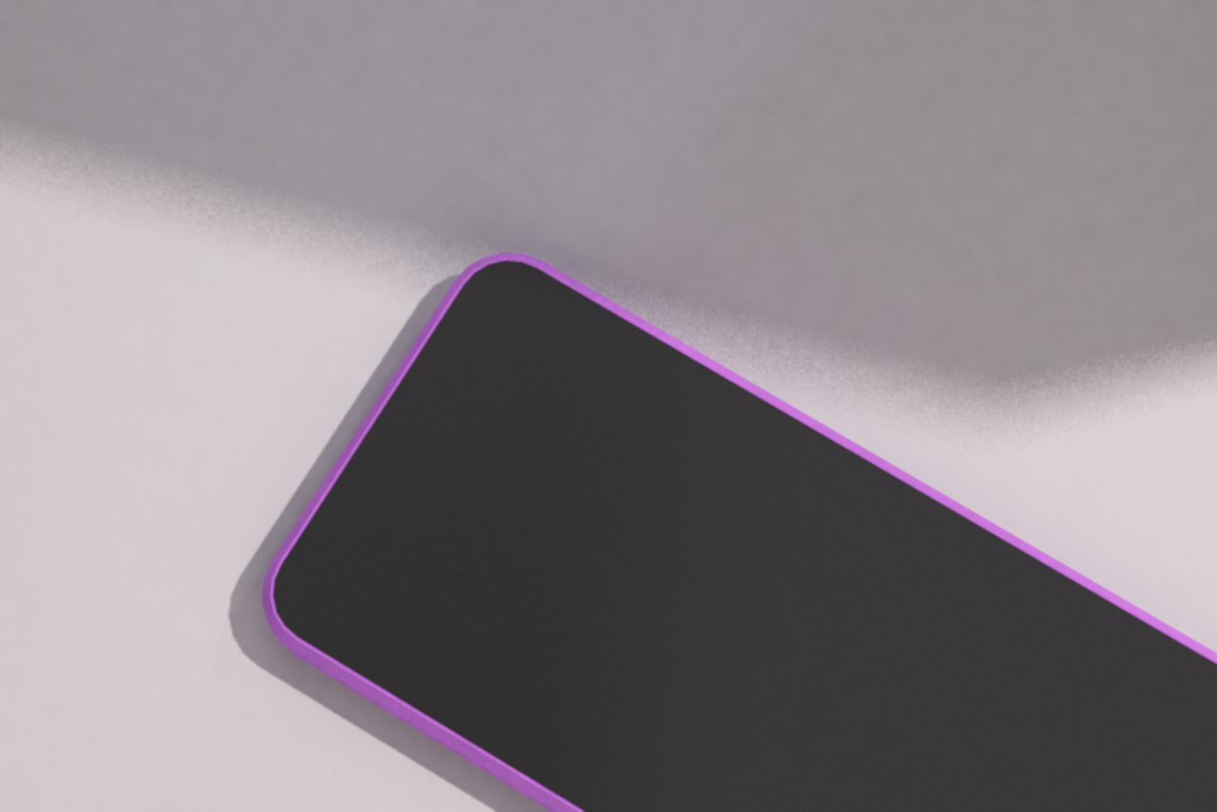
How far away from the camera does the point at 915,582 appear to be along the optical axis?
477 millimetres

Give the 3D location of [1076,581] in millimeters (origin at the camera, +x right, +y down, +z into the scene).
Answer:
(75, 28, 477)

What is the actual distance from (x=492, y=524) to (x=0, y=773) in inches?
3.46

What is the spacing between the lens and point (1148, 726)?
1.545 ft

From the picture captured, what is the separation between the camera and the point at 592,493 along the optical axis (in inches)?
18.89

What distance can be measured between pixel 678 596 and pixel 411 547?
0.143 ft

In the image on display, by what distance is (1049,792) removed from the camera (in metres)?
0.47

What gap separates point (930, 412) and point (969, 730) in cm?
5.5

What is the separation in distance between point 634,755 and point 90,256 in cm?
12.5

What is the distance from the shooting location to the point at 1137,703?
472mm

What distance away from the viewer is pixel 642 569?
1.563 feet

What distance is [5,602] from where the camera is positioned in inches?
18.96

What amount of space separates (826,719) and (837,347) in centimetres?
6.5

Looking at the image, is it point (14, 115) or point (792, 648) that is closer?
point (792, 648)

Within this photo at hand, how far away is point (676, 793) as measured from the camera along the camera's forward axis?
46.7 cm

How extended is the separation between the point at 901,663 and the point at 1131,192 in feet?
0.31

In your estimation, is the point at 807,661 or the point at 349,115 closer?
the point at 807,661

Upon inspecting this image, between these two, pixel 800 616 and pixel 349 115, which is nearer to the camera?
pixel 800 616

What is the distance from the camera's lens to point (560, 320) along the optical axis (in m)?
0.49

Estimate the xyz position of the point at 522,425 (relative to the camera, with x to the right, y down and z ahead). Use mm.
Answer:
(-14, 3, 483)

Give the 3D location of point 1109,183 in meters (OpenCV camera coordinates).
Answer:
(0.085, -0.038, 0.504)
